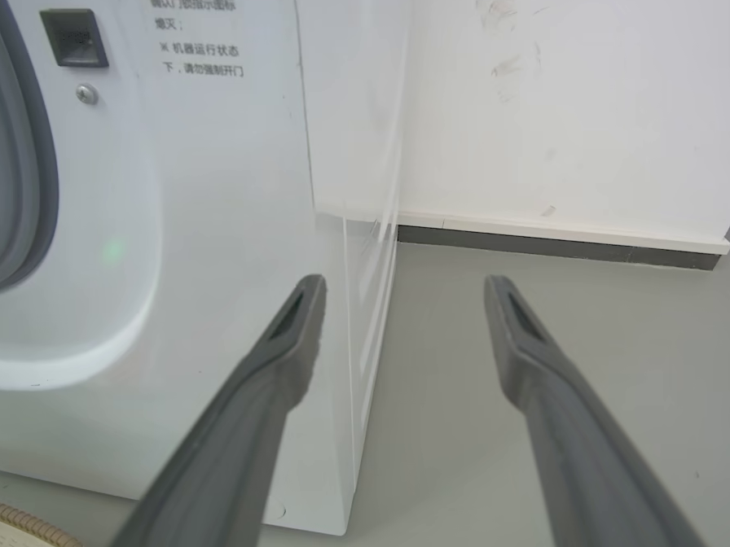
Input: The washing machine at x=204, y=220 is how far from the camera?
Output: About 7.4 in.
Input: Point x=329, y=431 vs point x=563, y=466: is the first one nearer the camera? Answer yes or no.
Output: No.
Input: Can you estimate how far the washing machine at x=204, y=220 is from point x=329, y=431?
Output: About 7.0 in.
Input: Q: distance between point x=685, y=272 and point x=54, y=50?
Output: About 40.1 in.
Input: From where the camera sits, does point x=685, y=272 lie nearer than point x=54, y=50? Answer yes or no.
Output: No.
Input: What is the Euclidean distance between point x=563, y=466 and point x=533, y=246?
Output: About 33.0 in.
